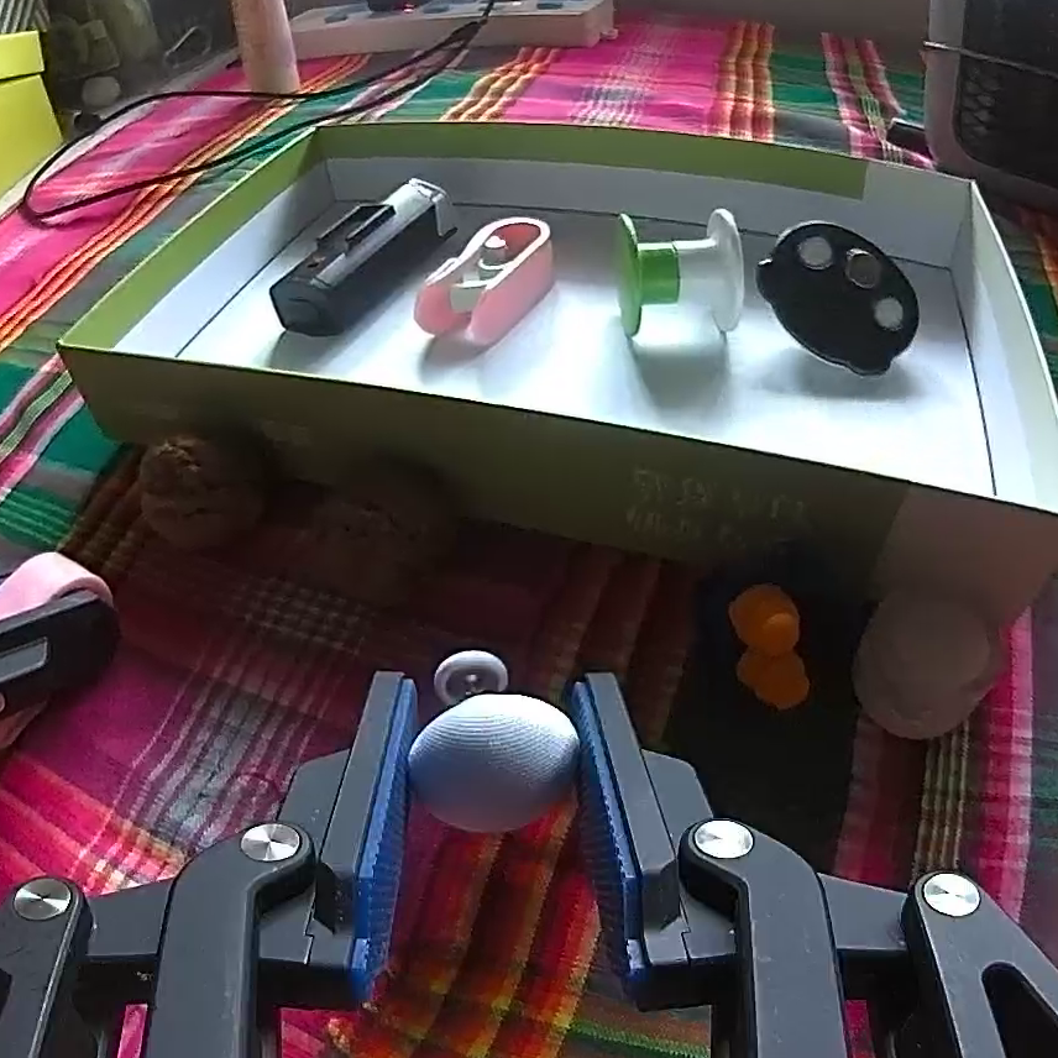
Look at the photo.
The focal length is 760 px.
Operator: Imagine someone sliding the green-rimmed open box at [368, 141] over to the heater. Right or left, in the image?
Robot: right
Operator: Horizontally in the photo, is the path from the black disc to the small white button to the right or to the left?
Robot: left
Operator: camera-relative depth of the power strip versus the black disc: farther or closer?
Robot: farther
Operator: The power strip is the destination. Which way should the heater be pushed: left or right?
Robot: left
